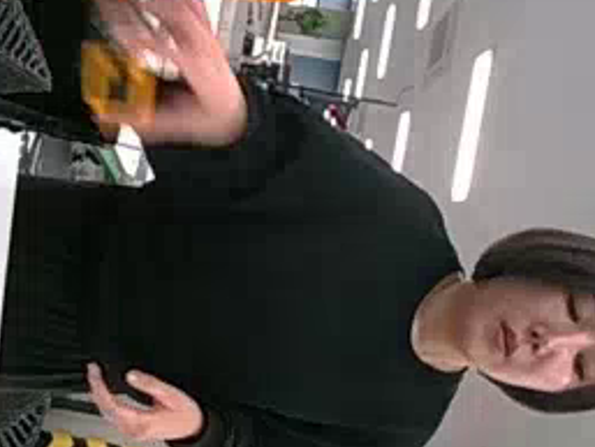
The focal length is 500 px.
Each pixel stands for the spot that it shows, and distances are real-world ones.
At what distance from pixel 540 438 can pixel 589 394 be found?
2444 mm

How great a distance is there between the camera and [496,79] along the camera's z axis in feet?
14.251

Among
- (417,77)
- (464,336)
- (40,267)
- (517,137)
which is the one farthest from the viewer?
(417,77)

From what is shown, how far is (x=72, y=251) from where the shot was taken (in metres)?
0.773

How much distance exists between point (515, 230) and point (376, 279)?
3114 mm

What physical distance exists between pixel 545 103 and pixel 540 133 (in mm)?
203

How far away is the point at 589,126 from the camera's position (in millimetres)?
2970

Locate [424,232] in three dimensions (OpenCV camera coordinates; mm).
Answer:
(180, 14, 751)

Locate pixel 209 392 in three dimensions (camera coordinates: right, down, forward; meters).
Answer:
(-0.137, 0.262, 0.758)

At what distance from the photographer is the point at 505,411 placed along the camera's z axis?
318.9 centimetres

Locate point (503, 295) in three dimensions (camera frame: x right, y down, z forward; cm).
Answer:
(26.4, 9.4, 68.2)

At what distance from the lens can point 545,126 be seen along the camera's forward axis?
3428 mm

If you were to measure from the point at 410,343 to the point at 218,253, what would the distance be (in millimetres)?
311

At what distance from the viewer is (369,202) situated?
729 mm

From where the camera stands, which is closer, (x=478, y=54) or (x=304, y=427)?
(x=304, y=427)

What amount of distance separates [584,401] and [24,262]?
2.777ft

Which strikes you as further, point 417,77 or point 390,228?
point 417,77

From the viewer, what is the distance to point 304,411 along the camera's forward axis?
752mm

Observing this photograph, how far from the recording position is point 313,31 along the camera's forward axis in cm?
1111.8

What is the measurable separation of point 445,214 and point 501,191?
1056 millimetres

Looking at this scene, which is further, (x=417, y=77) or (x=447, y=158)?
(x=417, y=77)

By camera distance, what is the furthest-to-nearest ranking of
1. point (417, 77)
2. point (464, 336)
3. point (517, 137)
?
point (417, 77) → point (517, 137) → point (464, 336)

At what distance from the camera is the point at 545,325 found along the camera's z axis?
2.160 feet
